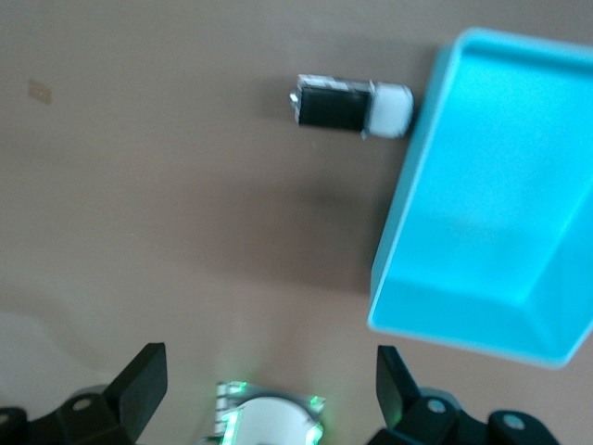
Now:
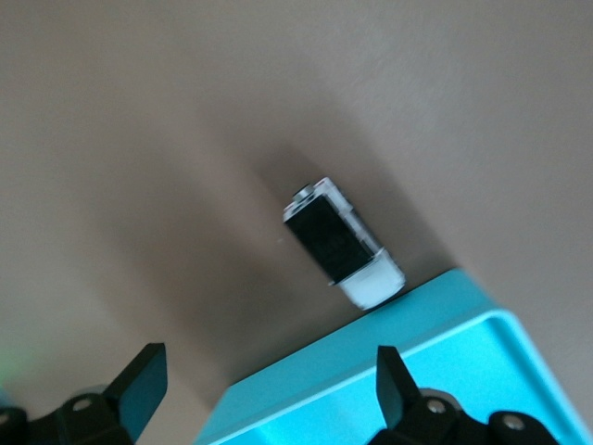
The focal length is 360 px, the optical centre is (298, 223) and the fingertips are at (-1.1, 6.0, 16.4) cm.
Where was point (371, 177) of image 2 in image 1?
[327, 47]
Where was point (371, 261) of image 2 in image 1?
[374, 98]
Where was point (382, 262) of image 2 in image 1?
[381, 92]
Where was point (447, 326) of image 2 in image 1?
[438, 92]
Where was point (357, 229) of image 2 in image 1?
[344, 85]
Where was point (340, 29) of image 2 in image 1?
out of view
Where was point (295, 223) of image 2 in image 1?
[304, 119]
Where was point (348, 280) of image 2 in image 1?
[372, 124]
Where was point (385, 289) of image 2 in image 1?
[402, 106]
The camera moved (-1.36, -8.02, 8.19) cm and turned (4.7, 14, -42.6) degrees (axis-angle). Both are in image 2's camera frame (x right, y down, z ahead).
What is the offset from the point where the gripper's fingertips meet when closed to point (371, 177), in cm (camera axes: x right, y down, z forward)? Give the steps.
In image 1: (327, 47)
Lens distortion: small
With the camera's turn undone = (327, 47) rotated by (-4.7, -14, 42.6) degrees = (342, 116)
Parallax in y = 116 - 177 = -61 px
Pixels from centre = 116 - 223 = -107 px
Depth = (focal length * move down - pixels from centre * move ahead) / parallax = (360 * (-8.02) - (-107) * 8.19) / (-61) = (-2887.2 - (-876.33)) / (-61) = -2010.87 / (-61) = 33.0 cm
Right of the camera = (x - centre x) * depth / focal length = (371 - 298) * 33.0 / 360 = 6.7 cm
Down from the camera = (y - centre y) * depth / focal length = (177 - 223) * 33.0 / 360 = -4.2 cm
Offset = (right, down, depth) - fingertips = (6.7, -4.2, 33.0) - (-1.1, 6.0, 16.4) = (7.8, -10.2, 16.6) cm
Would closing now pinch that exact spot? no
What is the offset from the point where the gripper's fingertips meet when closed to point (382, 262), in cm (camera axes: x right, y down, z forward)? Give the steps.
In image 1: (381, 92)
Lens distortion: small
With the camera's turn undone = (381, 92) rotated by (-4.7, -14, 42.6) degrees = (350, 182)
Parallax in y = 182 - 262 = -80 px
Pixels from centre = 182 - 223 = -41 px
Depth = (focal length * move down - pixels from centre * move ahead) / parallax = (360 * (-8.02) - (-41) * 8.19) / (-80) = (-2887.2 - (-335.79)) / (-80) = -2551.41 / (-80) = 31.9 cm
Right of the camera = (x - centre x) * depth / focal length = (382 - 298) * 31.9 / 360 = 7.4 cm
Down from the camera = (y - centre y) * depth / focal length = (262 - 223) * 31.9 / 360 = 3.5 cm
Offset = (right, down, depth) - fingertips = (7.4, 3.5, 31.9) - (-1.1, 6.0, 16.4) = (8.5, -2.5, 15.5) cm
Would closing now pinch that exact spot? no
